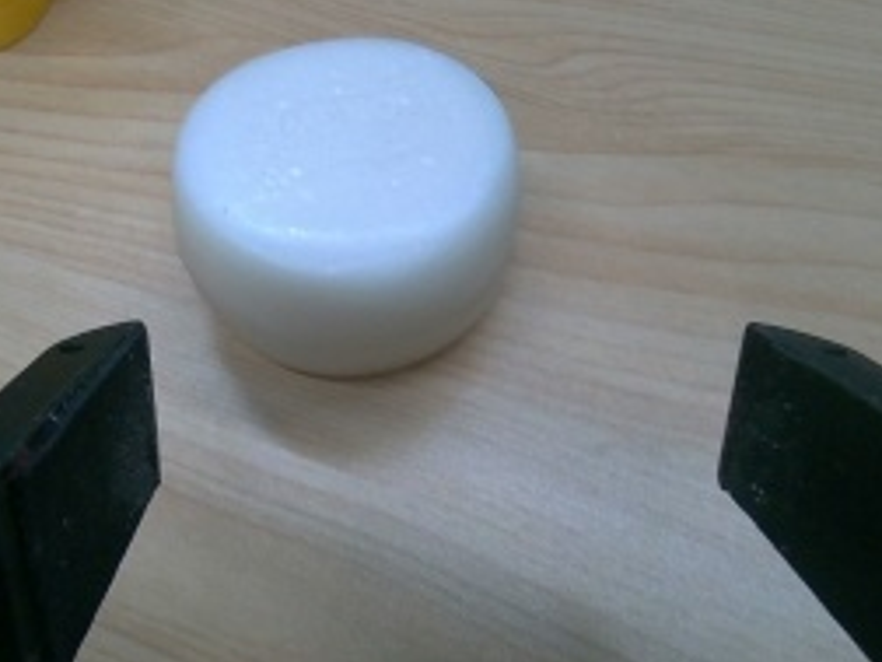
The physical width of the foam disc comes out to 6 cm.
